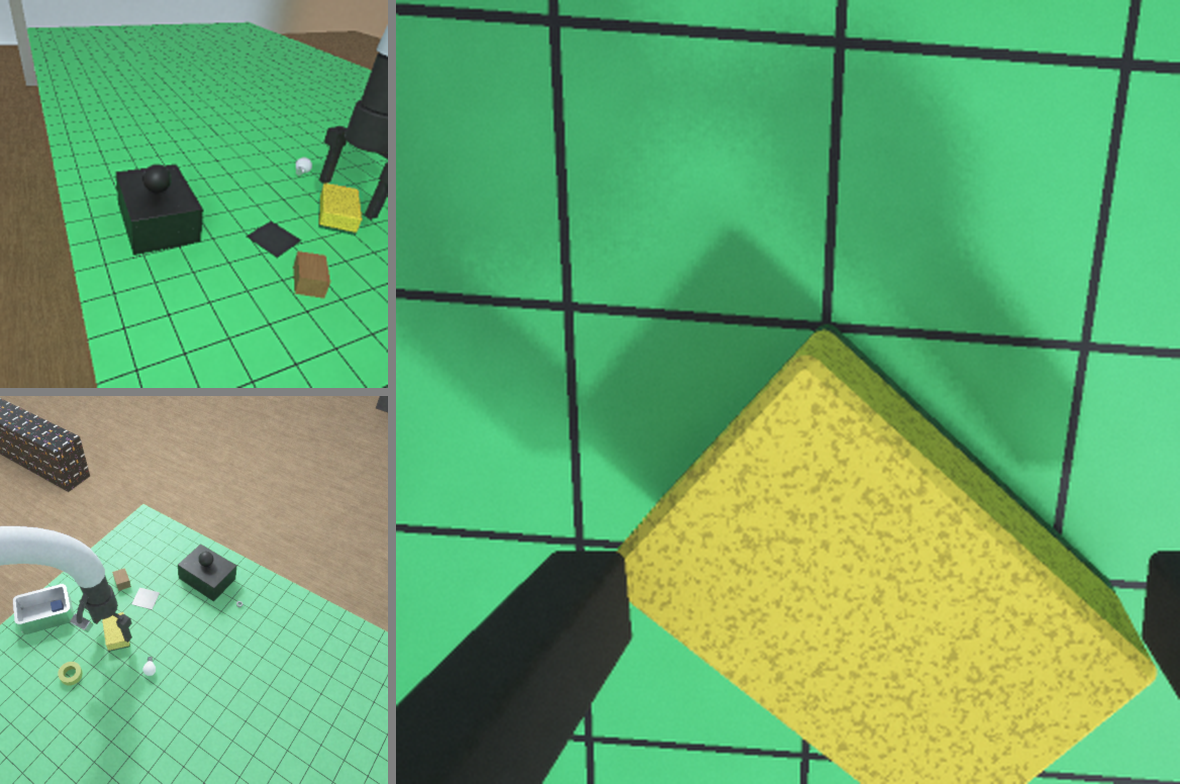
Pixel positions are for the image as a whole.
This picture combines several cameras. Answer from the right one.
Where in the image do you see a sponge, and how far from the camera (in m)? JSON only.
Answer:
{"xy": [886, 593], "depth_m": 0.127}

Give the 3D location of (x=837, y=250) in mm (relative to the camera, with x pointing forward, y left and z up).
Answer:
(147, -11, 29)

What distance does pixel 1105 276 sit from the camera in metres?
0.139

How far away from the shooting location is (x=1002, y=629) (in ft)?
0.410

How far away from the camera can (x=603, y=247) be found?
15.5 centimetres

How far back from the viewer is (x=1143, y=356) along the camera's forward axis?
0.465 feet

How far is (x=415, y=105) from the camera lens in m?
0.155

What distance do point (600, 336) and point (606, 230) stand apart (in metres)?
0.022

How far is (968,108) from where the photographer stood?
13.6 cm

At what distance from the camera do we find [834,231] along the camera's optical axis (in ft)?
0.480

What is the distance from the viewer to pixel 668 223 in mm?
152

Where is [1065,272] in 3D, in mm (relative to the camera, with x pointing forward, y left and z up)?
(140, -57, 25)
